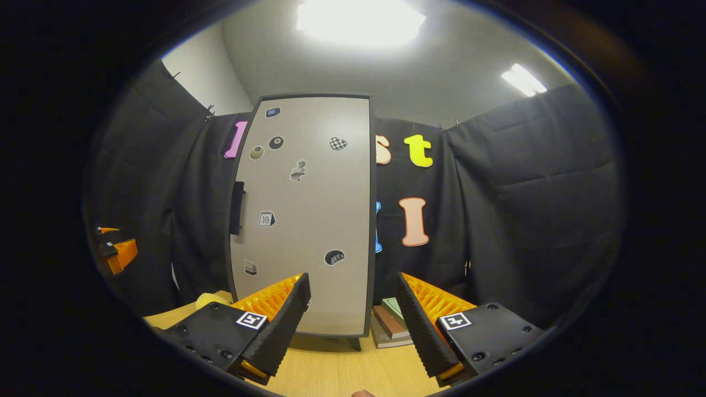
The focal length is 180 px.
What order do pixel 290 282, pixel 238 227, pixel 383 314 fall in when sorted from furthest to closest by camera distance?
pixel 383 314
pixel 238 227
pixel 290 282

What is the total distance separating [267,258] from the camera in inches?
14.68

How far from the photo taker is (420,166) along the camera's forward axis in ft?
3.407

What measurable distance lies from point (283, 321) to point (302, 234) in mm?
323

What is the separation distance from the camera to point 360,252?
39.0cm

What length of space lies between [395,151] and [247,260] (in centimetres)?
102.8

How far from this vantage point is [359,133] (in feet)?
1.440

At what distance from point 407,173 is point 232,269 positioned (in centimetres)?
102.0

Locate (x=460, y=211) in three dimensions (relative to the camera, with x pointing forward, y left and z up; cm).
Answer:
(93.9, -64.2, -6.1)

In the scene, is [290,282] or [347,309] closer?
[290,282]

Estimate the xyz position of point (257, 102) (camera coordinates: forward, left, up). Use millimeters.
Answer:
(446, 327, 384)

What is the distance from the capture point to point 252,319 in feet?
0.200

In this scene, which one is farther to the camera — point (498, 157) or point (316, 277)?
point (498, 157)

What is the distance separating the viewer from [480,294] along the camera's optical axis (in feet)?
2.188

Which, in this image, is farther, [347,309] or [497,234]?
[497,234]

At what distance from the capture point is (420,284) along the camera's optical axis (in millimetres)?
121

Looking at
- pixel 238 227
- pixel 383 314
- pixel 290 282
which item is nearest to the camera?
pixel 290 282

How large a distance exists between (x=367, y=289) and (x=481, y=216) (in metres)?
0.820

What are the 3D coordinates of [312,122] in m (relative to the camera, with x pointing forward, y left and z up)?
(0.441, 0.117, 0.253)

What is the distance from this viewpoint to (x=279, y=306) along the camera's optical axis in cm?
8.9

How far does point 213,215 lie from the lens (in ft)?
2.621

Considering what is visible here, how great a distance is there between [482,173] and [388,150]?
610mm

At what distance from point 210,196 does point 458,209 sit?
4.900 feet
